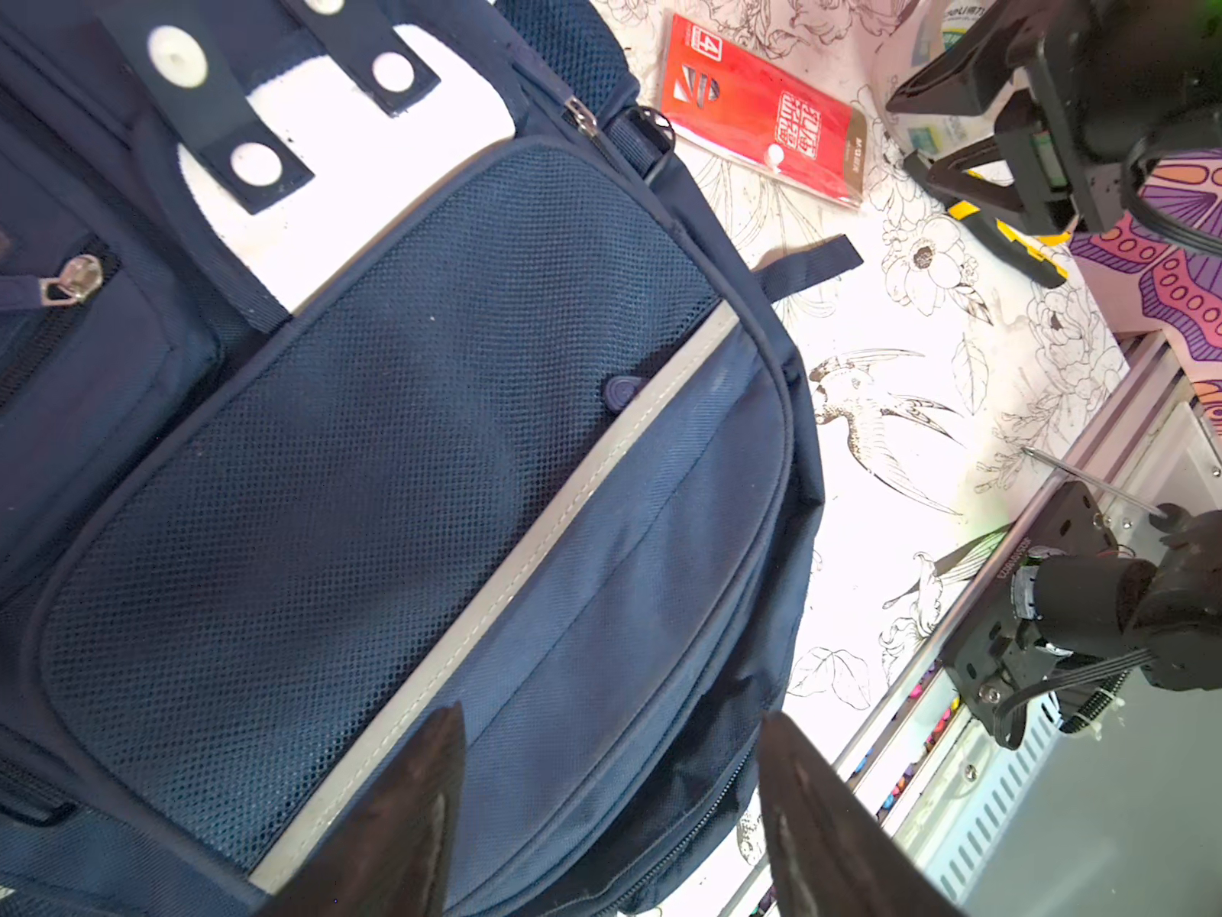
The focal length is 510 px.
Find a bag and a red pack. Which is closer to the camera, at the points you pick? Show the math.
Bag: pixel (431, 406), depth ~ 17.0 cm
Red pack: pixel (732, 103), depth ~ 34.0 cm
Comparison: 17.0 < 34.0
Closer: bag
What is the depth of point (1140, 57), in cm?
19.5
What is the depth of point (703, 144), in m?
0.338
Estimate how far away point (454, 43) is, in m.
0.200
